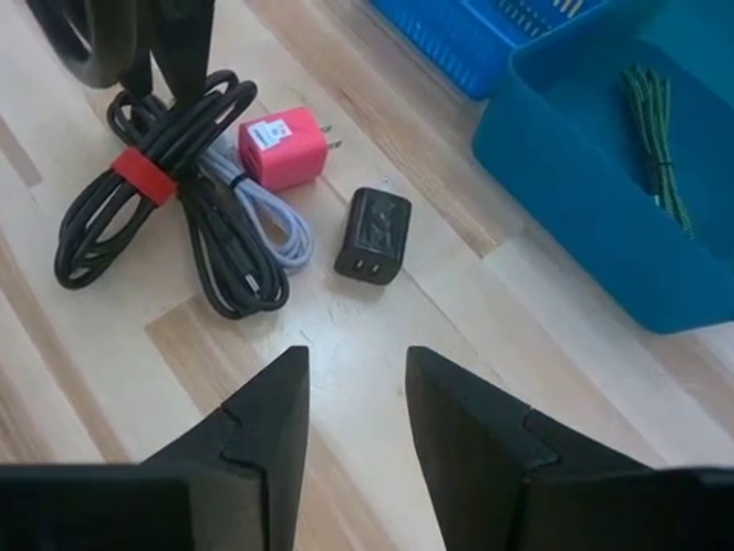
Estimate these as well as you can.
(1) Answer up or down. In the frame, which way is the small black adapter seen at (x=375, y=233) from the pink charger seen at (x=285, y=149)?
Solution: down
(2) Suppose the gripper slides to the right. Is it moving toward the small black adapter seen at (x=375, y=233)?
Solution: yes
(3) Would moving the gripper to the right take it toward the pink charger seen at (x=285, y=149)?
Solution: no
